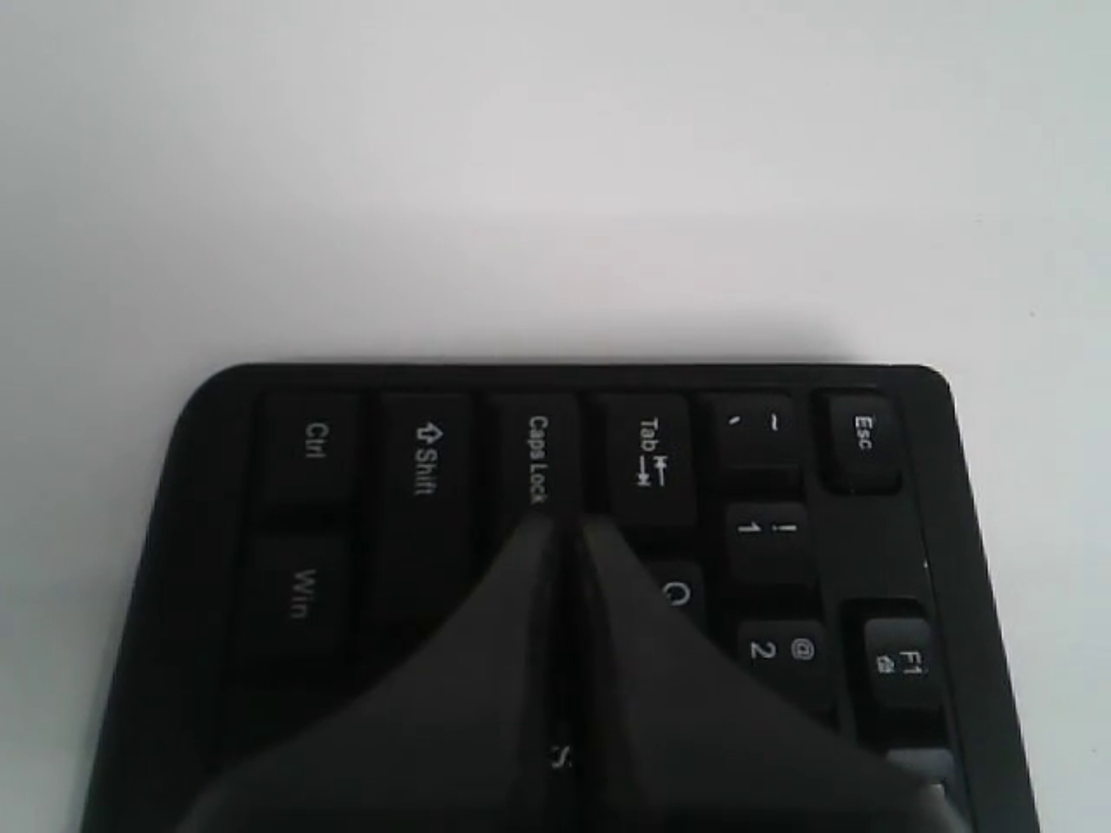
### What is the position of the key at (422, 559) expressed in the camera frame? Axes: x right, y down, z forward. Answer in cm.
-2.1, 2.9, 13.6

